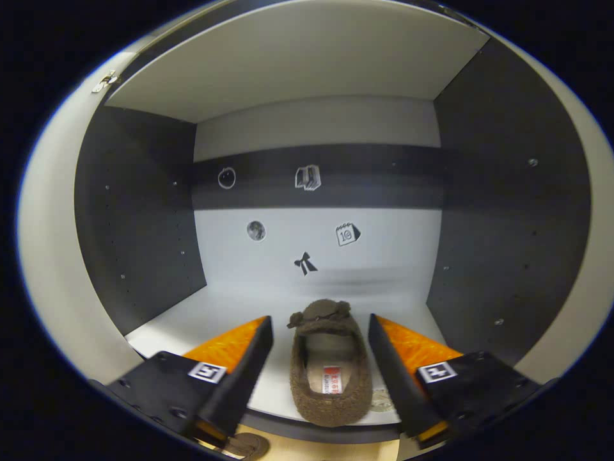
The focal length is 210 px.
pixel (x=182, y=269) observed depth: 38.4 cm
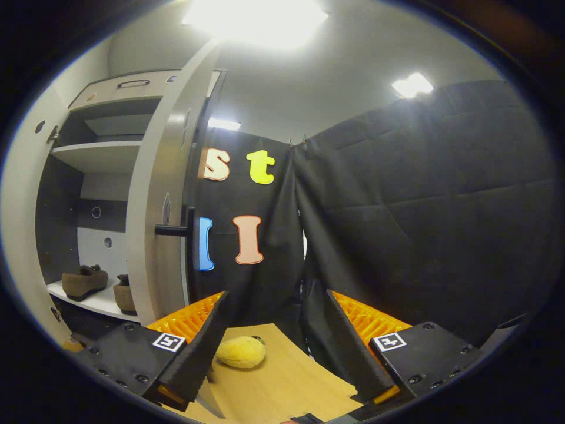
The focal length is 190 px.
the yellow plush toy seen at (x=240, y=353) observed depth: 44.1 cm
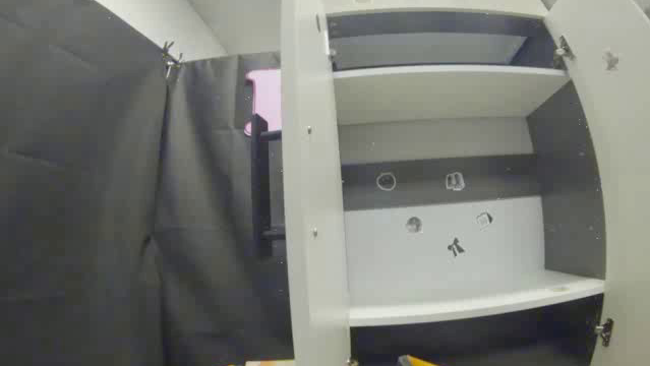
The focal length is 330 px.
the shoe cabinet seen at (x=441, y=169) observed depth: 77.6 cm
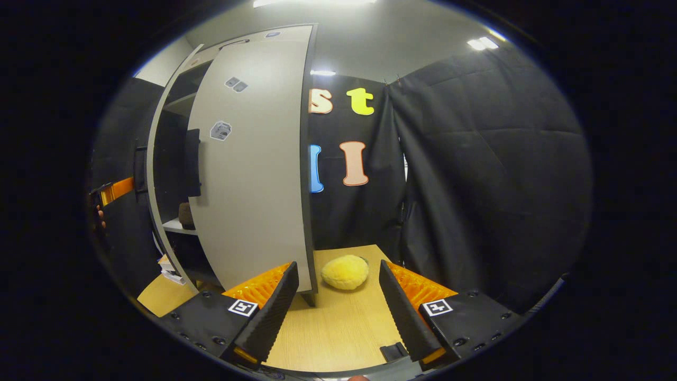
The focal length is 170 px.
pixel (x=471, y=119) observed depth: 49.2 cm
